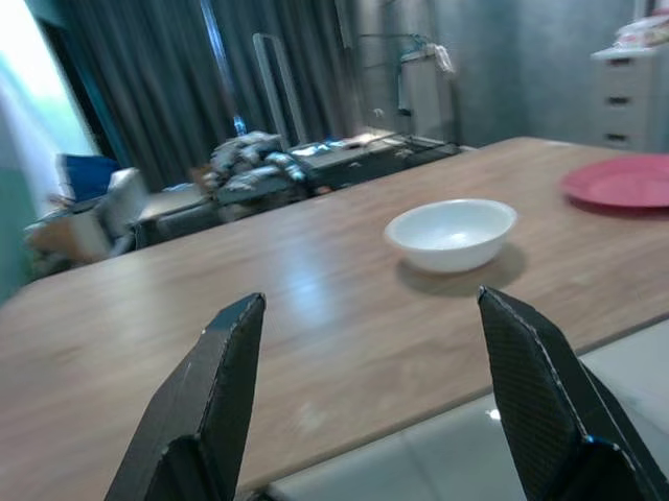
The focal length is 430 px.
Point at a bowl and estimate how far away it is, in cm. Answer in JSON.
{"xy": [450, 235], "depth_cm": 52.4}
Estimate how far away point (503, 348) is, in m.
0.095
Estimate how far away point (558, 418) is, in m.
0.070
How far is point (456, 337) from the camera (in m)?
0.358
